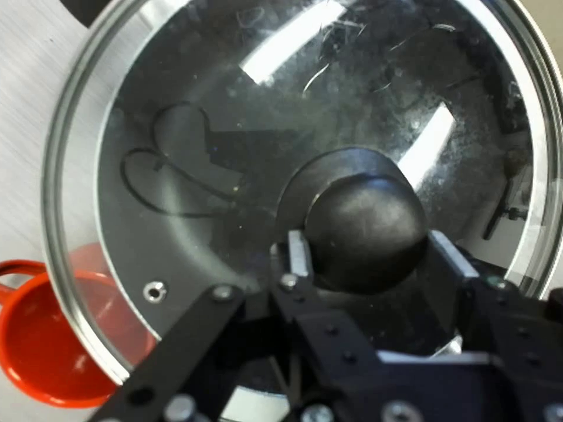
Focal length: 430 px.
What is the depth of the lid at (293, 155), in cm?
20.0
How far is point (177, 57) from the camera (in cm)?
18.9
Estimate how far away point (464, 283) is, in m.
0.131
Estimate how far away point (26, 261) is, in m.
0.305
